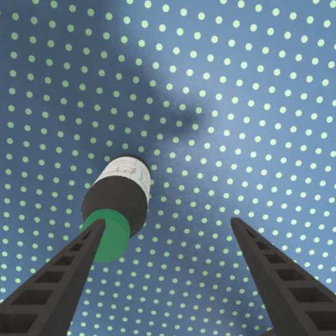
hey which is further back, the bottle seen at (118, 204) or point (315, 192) Point (315, 192).
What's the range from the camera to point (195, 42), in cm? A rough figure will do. 26 cm.
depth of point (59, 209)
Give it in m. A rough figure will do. 0.30 m.
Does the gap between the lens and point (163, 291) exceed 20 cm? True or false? True.
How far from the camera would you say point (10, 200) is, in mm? 294 mm.
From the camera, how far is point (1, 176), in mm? 286 mm.
